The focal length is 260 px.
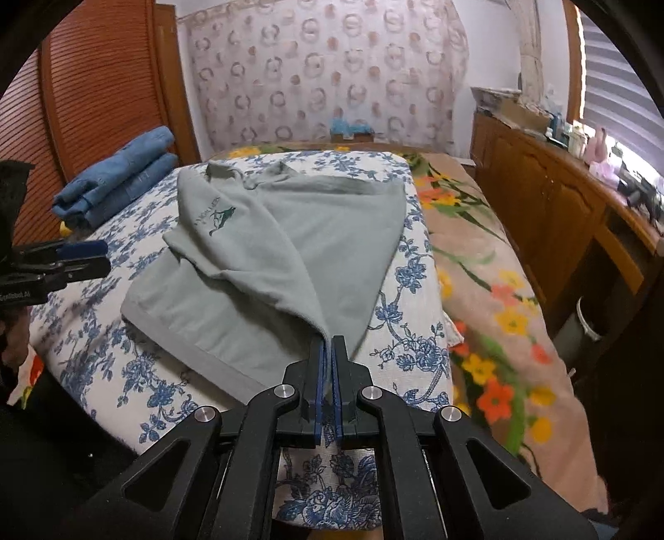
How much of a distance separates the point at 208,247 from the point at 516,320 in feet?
1.875

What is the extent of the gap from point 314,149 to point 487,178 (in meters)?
1.280

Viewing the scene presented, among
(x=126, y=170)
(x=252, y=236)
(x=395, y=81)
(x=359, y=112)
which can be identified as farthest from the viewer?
(x=359, y=112)

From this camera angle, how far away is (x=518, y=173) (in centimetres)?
109.1

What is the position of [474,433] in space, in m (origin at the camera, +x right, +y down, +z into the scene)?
(0.042, 0.045, 0.053)

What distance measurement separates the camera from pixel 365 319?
0.513ft

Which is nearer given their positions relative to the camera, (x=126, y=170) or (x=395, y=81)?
(x=126, y=170)

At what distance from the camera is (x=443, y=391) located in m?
0.121

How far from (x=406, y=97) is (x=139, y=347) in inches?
85.45

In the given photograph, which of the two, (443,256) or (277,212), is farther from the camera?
(443,256)

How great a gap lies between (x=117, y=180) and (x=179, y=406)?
0.436 metres

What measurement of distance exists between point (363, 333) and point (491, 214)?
0.887 m

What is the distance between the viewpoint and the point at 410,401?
4.74 inches

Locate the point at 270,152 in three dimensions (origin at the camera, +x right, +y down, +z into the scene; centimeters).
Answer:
(-30.6, -68.6, 129.1)

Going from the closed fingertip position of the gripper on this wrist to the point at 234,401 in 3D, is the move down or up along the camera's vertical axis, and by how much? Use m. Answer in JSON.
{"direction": "down", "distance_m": 0.036}

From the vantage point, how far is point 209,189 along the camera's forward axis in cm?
22.2

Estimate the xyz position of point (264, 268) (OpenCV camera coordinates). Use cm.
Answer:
(-4.0, -0.4, 16.8)

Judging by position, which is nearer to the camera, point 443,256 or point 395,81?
point 443,256

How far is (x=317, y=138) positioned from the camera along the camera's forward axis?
77.07 inches

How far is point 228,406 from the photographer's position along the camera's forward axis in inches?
4.94

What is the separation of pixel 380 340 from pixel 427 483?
0.112 meters

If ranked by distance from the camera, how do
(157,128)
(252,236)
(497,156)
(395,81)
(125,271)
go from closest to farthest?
(252,236), (125,271), (157,128), (497,156), (395,81)

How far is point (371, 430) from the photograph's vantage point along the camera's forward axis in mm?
65

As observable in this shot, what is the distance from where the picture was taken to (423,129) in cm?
171.4

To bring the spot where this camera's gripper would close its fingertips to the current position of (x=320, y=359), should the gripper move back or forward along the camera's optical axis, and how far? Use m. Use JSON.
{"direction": "back", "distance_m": 0.028}

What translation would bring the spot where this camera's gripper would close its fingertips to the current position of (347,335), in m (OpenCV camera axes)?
(0.012, -0.002, 0.019)

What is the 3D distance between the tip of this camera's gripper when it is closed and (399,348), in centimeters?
4.7
